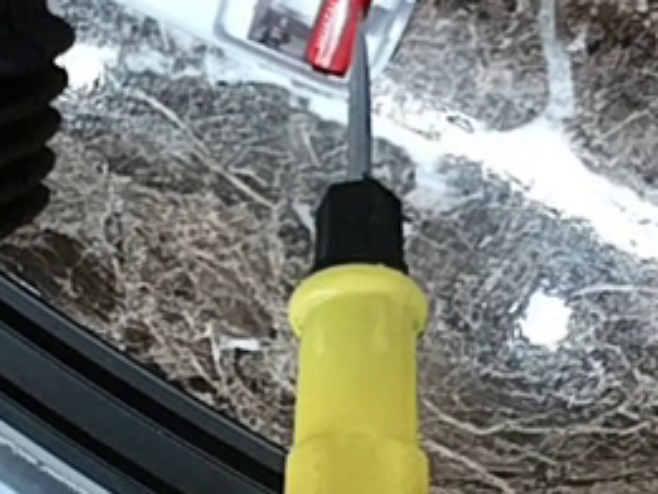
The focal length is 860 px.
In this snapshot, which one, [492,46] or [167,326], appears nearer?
[492,46]

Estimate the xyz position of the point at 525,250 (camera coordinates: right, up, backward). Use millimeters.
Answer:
(44, -1, -189)

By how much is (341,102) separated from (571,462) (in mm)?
108

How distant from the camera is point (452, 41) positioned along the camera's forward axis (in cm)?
17.3

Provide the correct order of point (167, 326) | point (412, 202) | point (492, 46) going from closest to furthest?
point (492, 46)
point (412, 202)
point (167, 326)

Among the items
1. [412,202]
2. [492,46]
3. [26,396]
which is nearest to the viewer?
[492,46]

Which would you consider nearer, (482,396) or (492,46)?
(492,46)

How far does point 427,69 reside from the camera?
17.7 centimetres

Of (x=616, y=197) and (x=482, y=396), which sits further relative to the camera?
(x=482, y=396)

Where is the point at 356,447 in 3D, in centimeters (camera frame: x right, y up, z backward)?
(0.3, -2.3, -9.9)

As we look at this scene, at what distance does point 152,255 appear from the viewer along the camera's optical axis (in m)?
0.221

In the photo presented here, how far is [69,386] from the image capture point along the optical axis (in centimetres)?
25.3

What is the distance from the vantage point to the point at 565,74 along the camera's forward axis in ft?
0.553

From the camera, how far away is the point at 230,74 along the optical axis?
0.628 feet

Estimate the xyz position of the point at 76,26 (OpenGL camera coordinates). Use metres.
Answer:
(-0.062, 0.052, -0.198)

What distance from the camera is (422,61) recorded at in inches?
6.95

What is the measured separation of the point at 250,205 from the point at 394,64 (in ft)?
0.166

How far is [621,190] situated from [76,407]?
0.172 meters

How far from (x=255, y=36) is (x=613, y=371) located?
0.112 m

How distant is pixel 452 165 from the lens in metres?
0.185

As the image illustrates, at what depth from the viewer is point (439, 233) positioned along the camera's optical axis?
0.193 meters

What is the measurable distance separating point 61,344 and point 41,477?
0.060 metres

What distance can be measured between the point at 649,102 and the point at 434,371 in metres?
0.084
